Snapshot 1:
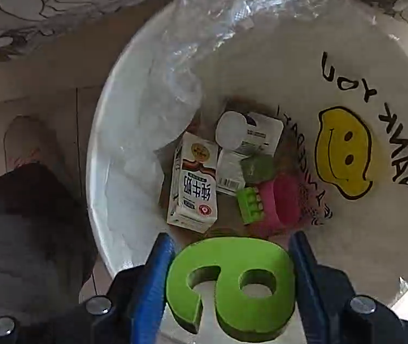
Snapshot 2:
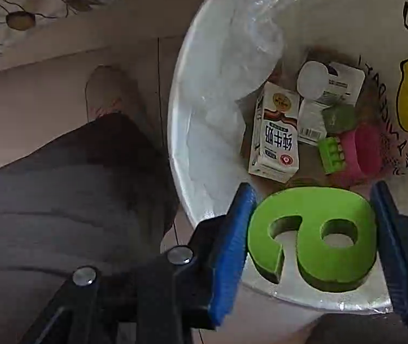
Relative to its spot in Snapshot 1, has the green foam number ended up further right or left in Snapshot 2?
Right.
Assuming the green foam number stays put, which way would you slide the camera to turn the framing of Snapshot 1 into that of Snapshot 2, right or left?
Left.
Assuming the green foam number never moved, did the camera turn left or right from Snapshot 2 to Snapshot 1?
Right.
